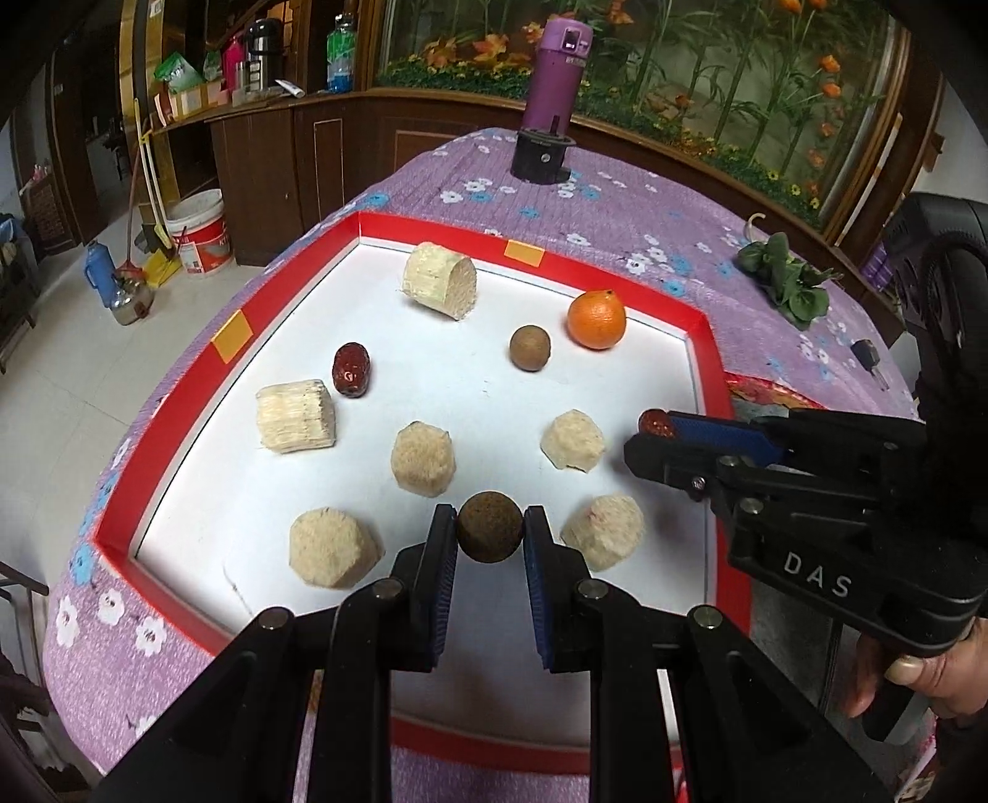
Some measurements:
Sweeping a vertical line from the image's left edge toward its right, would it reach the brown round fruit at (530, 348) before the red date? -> No.
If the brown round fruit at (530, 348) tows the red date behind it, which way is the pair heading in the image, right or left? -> Right.
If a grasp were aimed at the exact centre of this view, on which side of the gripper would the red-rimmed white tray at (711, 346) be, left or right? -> Right.
